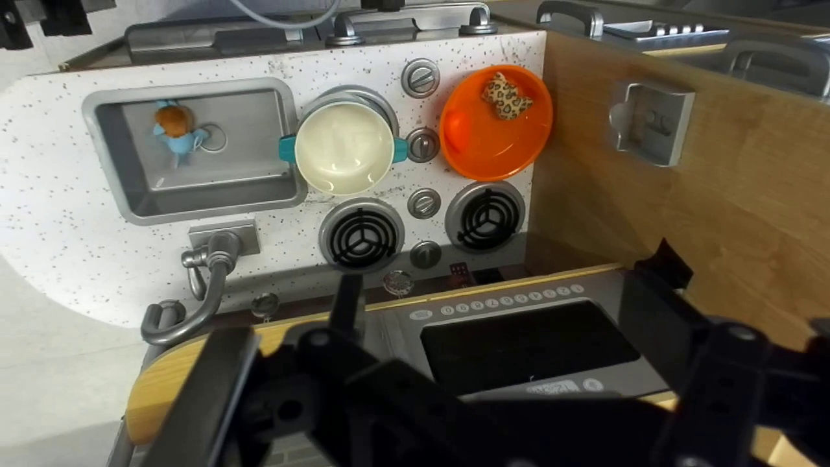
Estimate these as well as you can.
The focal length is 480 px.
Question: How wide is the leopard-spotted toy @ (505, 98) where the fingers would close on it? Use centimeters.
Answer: About 4.2cm.

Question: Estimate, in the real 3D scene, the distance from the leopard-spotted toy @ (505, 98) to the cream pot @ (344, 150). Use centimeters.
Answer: It's about 23.2cm.

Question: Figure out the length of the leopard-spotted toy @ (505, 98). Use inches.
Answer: About 2.6in.

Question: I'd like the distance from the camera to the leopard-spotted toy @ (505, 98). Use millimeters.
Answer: About 655mm from the camera.

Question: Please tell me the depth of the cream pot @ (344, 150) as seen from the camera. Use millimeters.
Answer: Somewhere near 647mm.

